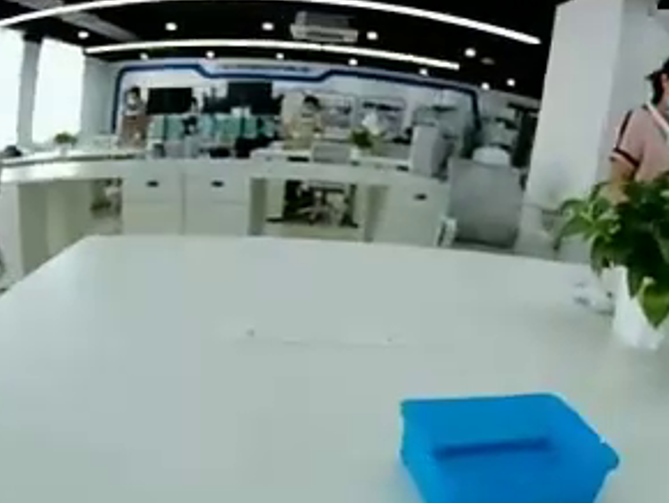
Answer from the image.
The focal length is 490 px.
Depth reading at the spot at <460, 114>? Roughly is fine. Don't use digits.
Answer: seventeen feet
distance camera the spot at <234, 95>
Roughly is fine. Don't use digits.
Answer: seventeen feet
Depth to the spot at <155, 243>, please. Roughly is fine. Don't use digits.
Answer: four feet
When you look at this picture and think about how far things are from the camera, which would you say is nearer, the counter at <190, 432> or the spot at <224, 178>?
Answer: the counter at <190, 432>
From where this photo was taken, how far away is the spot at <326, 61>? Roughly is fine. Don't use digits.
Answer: eighteen feet
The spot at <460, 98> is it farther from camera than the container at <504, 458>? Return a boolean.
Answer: true
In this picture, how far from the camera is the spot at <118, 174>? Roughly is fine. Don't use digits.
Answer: eight feet
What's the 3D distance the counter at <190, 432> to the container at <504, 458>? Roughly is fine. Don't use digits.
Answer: one foot
